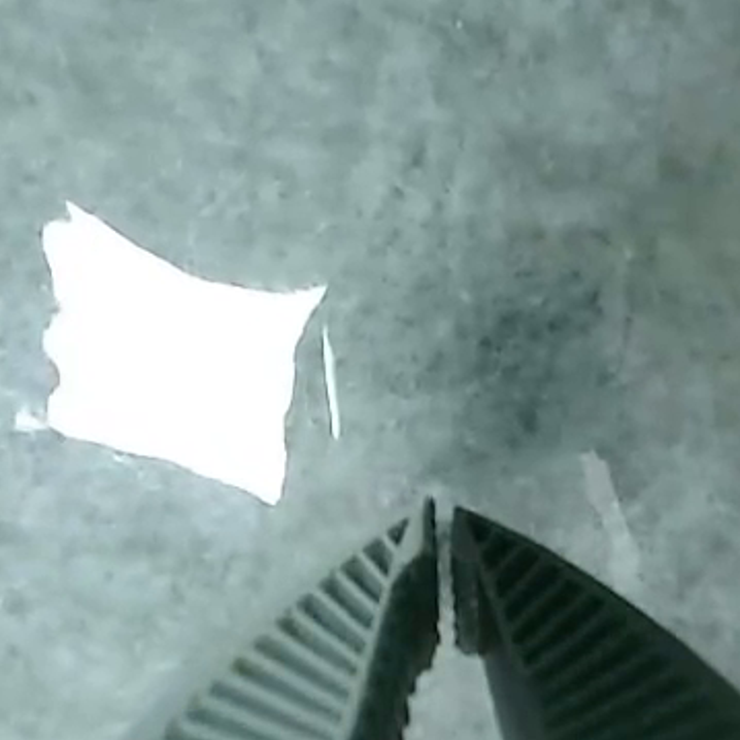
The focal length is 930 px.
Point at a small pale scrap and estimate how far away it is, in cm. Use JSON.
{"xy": [174, 363], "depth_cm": 12.1}
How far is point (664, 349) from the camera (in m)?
0.120
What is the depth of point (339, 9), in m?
0.106
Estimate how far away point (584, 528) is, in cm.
12.9
